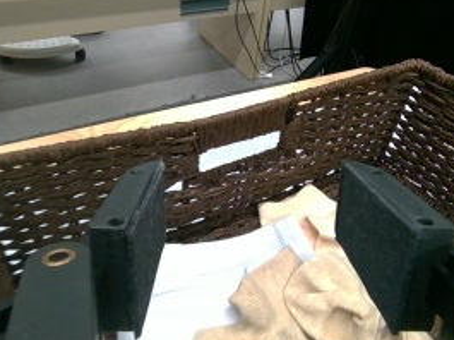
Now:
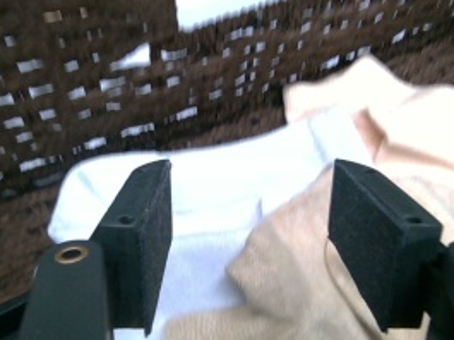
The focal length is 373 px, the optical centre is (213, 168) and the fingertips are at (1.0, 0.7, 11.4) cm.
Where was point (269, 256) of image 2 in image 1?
[252, 291]
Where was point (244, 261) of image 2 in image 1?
[238, 294]
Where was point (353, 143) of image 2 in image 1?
[300, 237]
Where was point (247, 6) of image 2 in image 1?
[236, 159]
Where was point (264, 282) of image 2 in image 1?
[250, 304]
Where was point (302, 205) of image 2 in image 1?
[269, 268]
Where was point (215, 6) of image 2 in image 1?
[218, 160]
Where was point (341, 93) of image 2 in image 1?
[294, 207]
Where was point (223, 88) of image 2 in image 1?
[221, 205]
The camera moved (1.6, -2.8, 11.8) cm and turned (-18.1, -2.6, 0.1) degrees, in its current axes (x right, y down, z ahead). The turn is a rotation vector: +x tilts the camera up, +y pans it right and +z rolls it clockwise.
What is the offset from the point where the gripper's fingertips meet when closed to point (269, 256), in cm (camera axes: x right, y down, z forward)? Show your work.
Same point in image 1: (252, 291)
Lens distortion: small
With the camera's turn undone = (252, 291) rotated by (18.1, 2.6, -0.1) degrees = (267, 169)
Disparity in y = 169 - 256 = -87 px
Pixels from centre = 169 - 168 = 1 px
Depth = (focal length × move down - pixels from centre × move ahead) / disparity = (373 × (-2.8) - 1 × 11.8) / (-87) = (-1044.4 - 11.8) / (-87) = -1056.2 / (-87) = 12.1 cm
Right of the camera = (x - centre x) × depth / focal length = (269 - 213) × 12.1 / 373 = 1.8 cm
Down from the camera = (y - centre y) × depth / focal length = (256 - 168) × 12.1 / 373 = 2.9 cm
Offset = (right, down, depth) - fingertips = (1.8, 2.9, 12.1) - (1.0, 0.7, 11.4) = (0.8, 2.2, 0.7) cm
Would closing now pinch that exact spot? no
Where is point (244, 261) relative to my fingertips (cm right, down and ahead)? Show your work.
Same point in image 1: (238, 294)
Lens distortion: small
With the camera's turn undone = (238, 294) rotated by (18.1, 2.6, -0.1) degrees = (254, 172)
Disparity in y = 172 - 261 = -89 px
Pixels from centre = 172 - 168 = 4 px
Depth = (focal length × move down - pixels from centre × move ahead) / disparity = (373 × (-2.8) - 4 × 11.8) / (-89) = (-1044.4 - 47.2) / (-89) = -1091.6 / (-89) = 12.3 cm
Right of the camera = (x - centre x) × depth / focal length = (244 - 213) × 12.3 / 373 = 1.0 cm
Down from the camera = (y - centre y) × depth / focal length = (261 - 168) × 12.3 / 373 = 3.1 cm
Offset = (right, down, depth) - fingertips = (1.0, 3.1, 12.3) - (1.0, 0.7, 11.4) = (0.0, 2.4, 0.9) cm
Would closing now pinch that exact spot? no
